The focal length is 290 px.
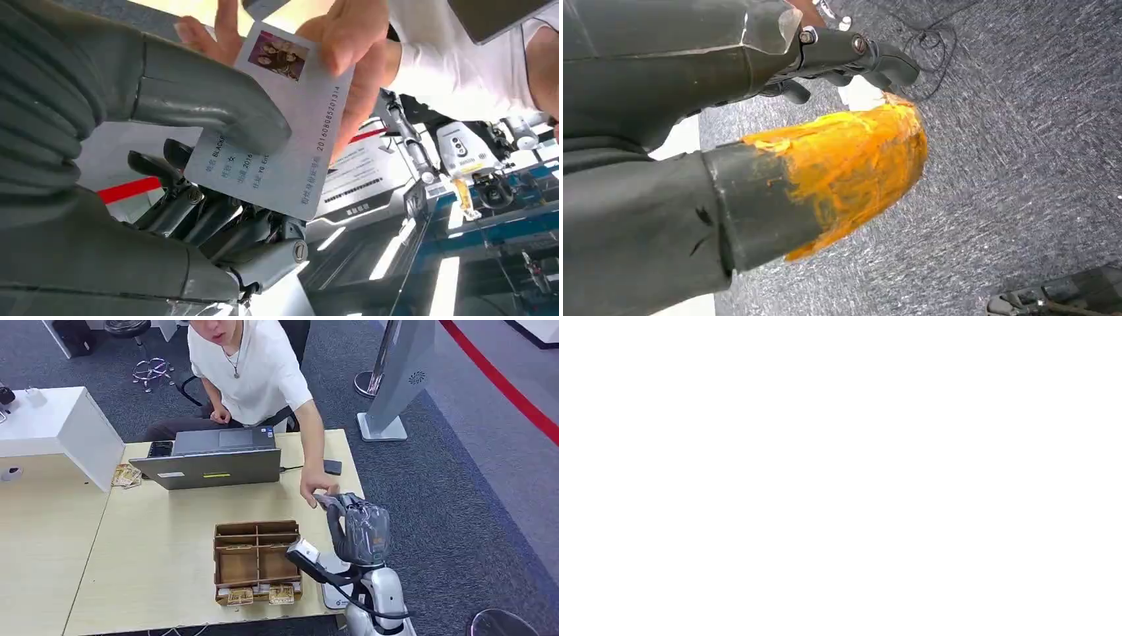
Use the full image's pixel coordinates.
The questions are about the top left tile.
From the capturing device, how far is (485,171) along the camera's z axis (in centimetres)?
155.0

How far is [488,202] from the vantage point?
5.250 ft

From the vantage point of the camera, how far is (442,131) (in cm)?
167.6

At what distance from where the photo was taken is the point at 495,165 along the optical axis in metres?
1.50

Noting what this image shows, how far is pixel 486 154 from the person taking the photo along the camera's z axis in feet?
5.02

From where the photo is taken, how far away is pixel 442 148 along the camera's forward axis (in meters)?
1.67

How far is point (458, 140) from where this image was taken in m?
1.62

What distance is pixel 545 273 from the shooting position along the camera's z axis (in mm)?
1451

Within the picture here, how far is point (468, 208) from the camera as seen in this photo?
5.358ft
